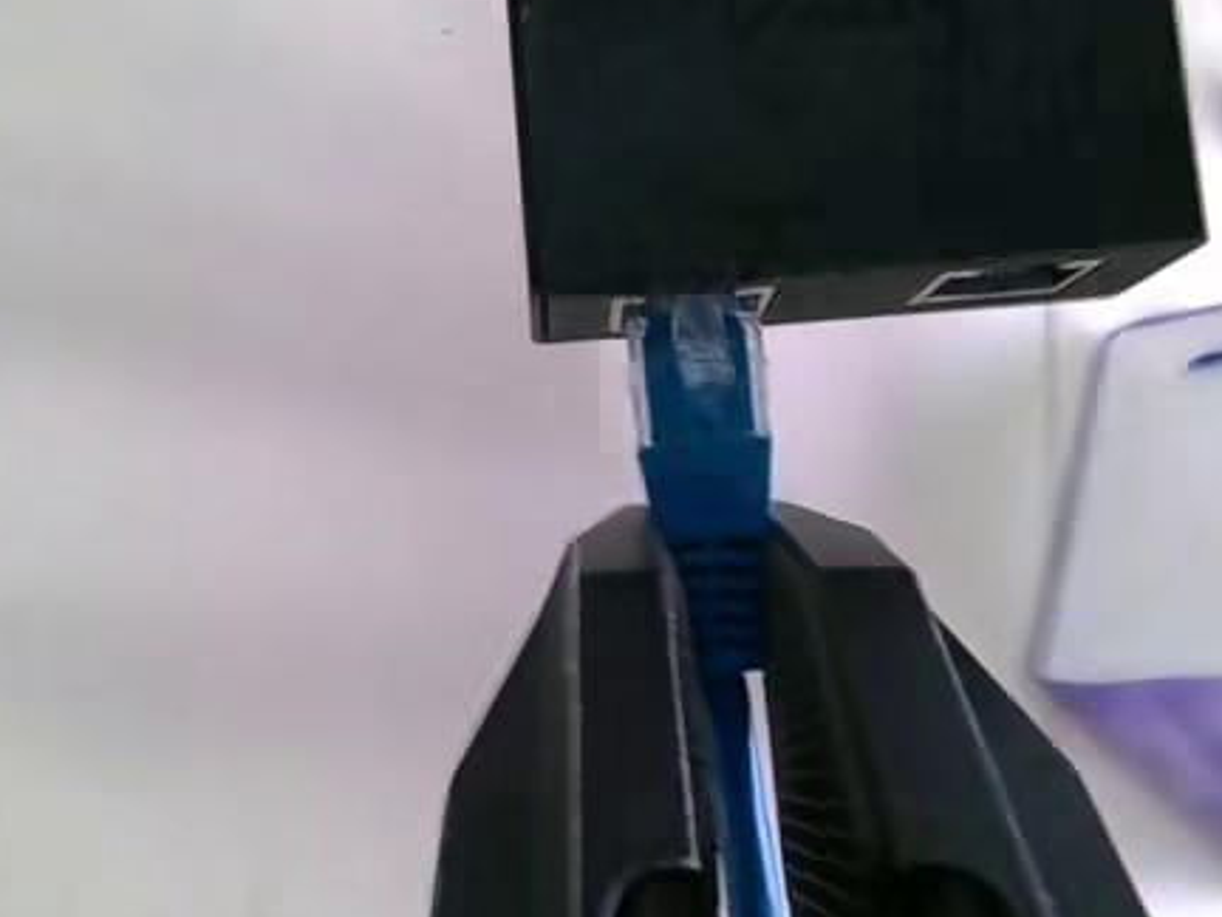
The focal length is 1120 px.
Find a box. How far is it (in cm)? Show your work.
Pixel: (835, 52)
Opposite edges: (514, 71), (1174, 22)
Apparent size = √((1174 − 514)² + (71 − 22)²) = 662 px
Physical size ≈ 5.1 cm
Distance = focal length × physical size / apparent size = 1120 × 5.1 / 662 = 8.6 cm
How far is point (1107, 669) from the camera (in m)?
0.218
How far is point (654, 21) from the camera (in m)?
0.085
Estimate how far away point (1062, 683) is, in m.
0.224
